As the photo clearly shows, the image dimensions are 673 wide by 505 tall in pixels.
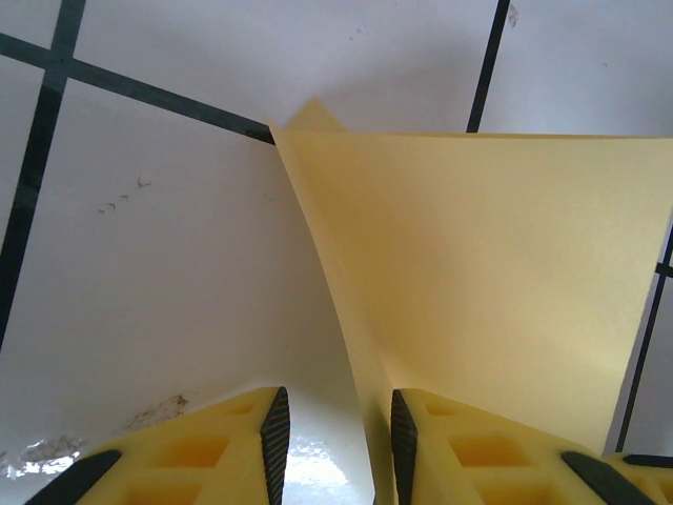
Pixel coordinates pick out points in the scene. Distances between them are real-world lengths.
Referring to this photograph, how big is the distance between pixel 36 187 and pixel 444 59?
103 mm

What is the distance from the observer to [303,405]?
108mm

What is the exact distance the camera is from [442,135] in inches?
4.53

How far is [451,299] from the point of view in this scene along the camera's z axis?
119 mm

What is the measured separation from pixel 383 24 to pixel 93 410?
0.379 ft

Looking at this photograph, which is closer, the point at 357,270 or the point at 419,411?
the point at 419,411

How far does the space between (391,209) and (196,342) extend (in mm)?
58

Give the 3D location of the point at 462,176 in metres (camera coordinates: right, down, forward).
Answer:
(0.035, -0.022, 0.115)

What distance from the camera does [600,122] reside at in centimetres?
13.7

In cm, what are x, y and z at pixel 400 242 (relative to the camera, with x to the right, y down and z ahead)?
(1.7, -0.3, 11.0)

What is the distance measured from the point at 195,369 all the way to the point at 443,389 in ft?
0.23

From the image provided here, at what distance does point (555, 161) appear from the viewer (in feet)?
0.42

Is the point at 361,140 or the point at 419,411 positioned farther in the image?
the point at 361,140

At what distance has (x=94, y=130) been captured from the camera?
0.09m

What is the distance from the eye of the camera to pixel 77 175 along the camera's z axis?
0.281 feet

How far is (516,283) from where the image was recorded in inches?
5.02

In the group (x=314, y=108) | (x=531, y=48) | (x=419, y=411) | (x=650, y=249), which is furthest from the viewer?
(x=650, y=249)
